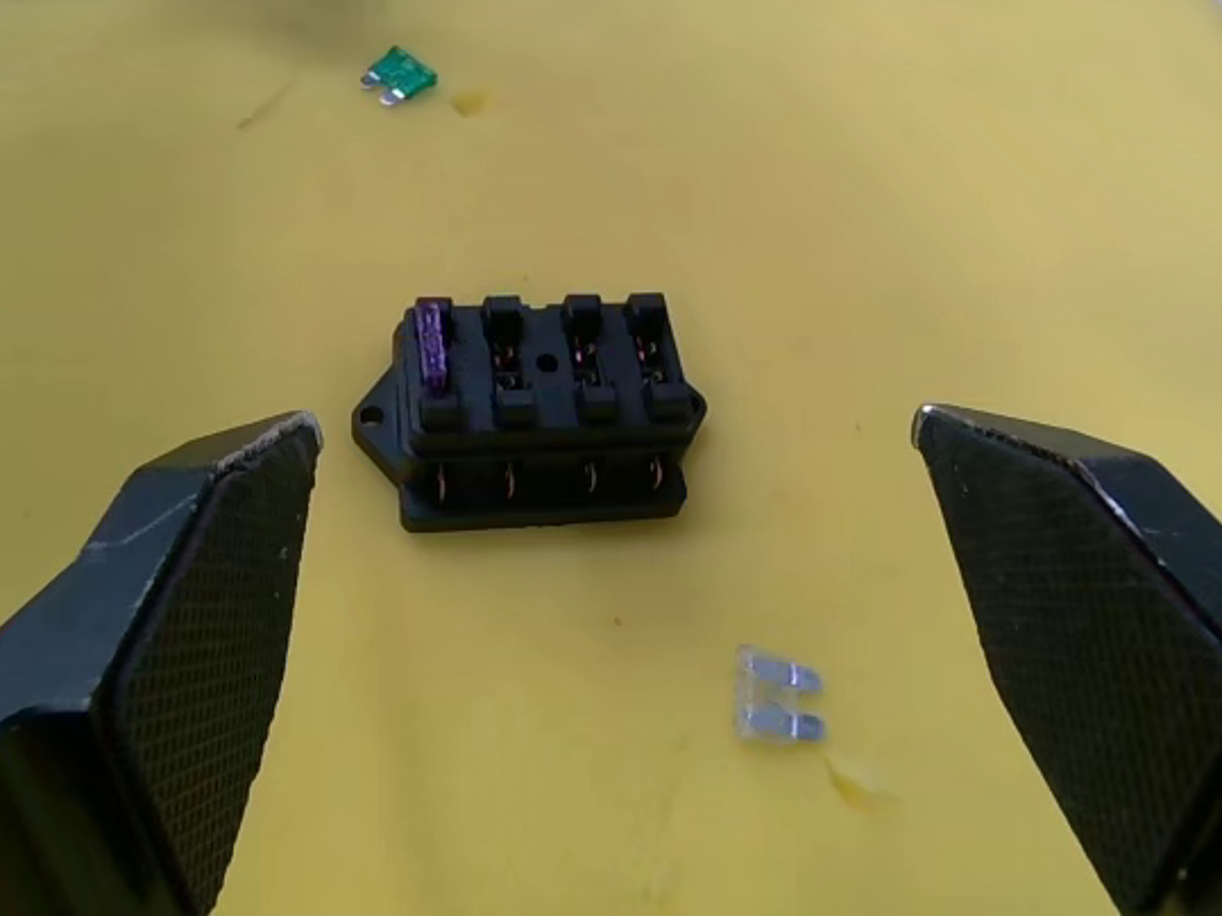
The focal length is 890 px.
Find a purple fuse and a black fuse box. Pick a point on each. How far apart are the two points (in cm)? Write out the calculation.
Purple fuse: pixel (429, 309), depth ≈ 19.6 cm
Black fuse box: pixel (513, 416), depth ≈ 18.5 cm
Difference across the image ≈ 2.9 cm
Depth difference = 19.6 - 18.5 = 1.1 cm
Distance = √(difference across the image² + depth difference²) = √(2.9² + 1.1²) = 3.1 cm
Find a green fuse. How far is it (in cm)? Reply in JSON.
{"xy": [397, 71], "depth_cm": 27.9}
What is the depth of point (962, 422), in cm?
9.5
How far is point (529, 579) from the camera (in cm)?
20.1
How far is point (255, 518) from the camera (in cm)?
8.3
